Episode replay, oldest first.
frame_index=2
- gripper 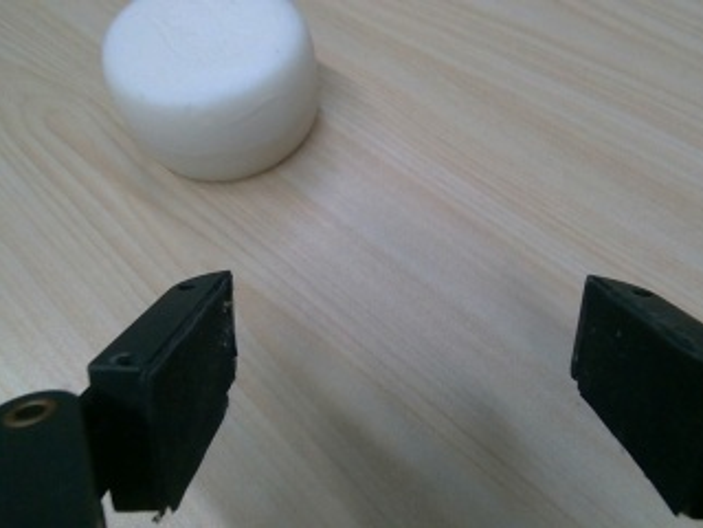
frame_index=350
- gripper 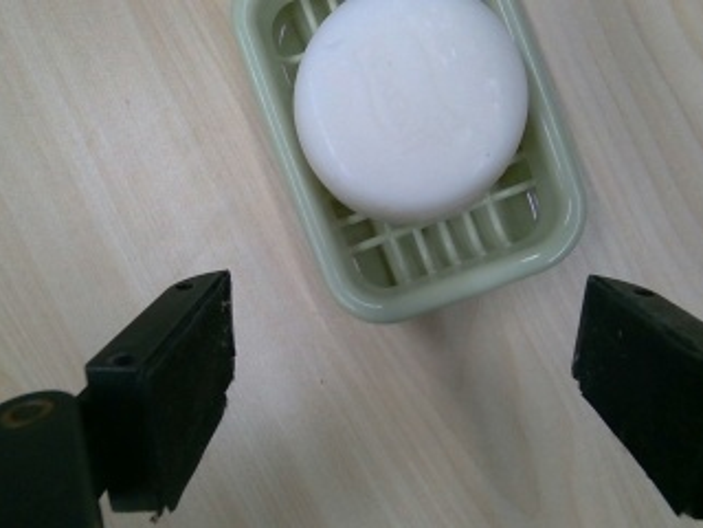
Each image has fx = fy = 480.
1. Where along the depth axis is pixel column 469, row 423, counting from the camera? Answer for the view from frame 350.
18 cm
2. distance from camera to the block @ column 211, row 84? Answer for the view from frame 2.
13 cm
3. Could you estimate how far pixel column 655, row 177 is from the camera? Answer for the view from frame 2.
16 cm
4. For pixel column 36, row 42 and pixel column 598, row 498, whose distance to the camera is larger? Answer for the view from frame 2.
pixel column 36, row 42
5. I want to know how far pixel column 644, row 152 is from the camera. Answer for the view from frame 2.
16 cm
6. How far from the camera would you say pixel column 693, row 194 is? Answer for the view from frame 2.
16 cm
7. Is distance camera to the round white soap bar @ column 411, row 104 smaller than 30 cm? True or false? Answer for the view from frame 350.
true
